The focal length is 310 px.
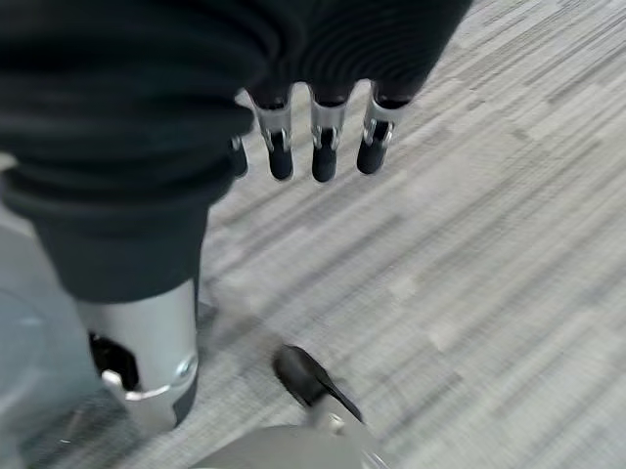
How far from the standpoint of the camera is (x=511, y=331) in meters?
0.54

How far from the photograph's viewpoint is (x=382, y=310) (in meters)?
0.56

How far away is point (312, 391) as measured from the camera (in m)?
0.49

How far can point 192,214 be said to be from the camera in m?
0.07

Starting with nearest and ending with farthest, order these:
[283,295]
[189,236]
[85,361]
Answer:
[189,236]
[85,361]
[283,295]

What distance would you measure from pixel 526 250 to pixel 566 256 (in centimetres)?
7.2

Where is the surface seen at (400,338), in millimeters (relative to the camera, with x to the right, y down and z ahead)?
(180, 159, 546)

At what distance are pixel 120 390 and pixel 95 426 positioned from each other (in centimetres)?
56.9

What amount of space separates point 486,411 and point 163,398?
1.917 feet

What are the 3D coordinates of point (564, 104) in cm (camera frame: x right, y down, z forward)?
(58.2, -31.8, 67.2)

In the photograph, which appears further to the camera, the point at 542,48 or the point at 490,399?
the point at 542,48

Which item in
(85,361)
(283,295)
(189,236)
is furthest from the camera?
(283,295)

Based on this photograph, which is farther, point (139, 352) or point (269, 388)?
point (269, 388)

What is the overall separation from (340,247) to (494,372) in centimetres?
33.7

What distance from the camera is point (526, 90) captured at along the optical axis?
0.69m

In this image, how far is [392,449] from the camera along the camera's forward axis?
0.50m

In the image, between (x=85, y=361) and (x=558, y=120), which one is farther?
(x=558, y=120)

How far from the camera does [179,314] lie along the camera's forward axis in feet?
0.26

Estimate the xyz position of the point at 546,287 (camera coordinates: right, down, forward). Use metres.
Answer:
(0.448, 0.070, 0.560)

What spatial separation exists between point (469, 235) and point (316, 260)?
29.8 cm

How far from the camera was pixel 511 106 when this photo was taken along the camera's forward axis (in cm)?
67.8

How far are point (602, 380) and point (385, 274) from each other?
1.284ft

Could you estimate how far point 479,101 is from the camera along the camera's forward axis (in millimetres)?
688
